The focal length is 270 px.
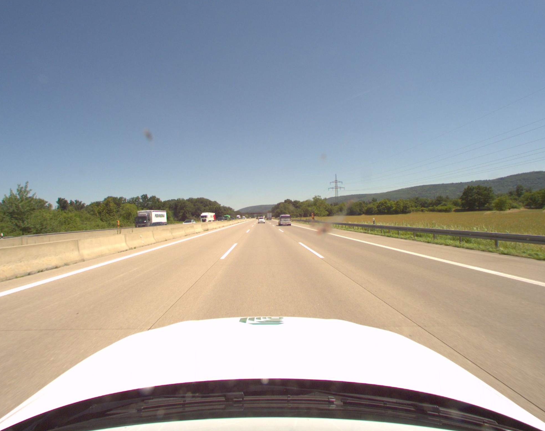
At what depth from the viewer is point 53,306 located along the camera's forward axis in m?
4.56

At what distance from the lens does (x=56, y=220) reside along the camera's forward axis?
39.6 meters

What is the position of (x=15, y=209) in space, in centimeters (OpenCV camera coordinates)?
(-3313, -78, 3293)

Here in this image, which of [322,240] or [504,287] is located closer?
[504,287]

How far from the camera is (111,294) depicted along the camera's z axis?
5.24m

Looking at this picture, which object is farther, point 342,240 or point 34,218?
point 34,218

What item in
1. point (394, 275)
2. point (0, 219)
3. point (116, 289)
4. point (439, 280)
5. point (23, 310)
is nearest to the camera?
point (23, 310)

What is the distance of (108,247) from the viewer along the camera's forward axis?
11599 mm

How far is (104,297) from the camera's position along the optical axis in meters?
5.14

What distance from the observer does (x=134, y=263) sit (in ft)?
29.3

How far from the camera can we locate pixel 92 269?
8035 millimetres

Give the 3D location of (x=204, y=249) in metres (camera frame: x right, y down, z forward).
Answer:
(-3.33, 1.61, 12.95)

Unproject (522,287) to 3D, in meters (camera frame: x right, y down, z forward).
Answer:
(5.09, 1.45, 5.83)

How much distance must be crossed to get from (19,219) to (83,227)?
11720mm

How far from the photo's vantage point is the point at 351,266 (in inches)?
322

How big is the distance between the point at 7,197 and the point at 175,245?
3458 cm

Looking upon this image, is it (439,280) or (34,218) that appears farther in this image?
(34,218)

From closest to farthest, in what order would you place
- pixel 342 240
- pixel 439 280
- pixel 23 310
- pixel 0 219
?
pixel 23 310 → pixel 439 280 → pixel 342 240 → pixel 0 219

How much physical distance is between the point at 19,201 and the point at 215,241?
33.9m

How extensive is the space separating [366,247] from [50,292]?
38.6 feet

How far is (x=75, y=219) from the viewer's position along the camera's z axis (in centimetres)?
4618

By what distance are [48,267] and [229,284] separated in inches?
247

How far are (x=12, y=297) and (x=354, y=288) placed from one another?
692cm
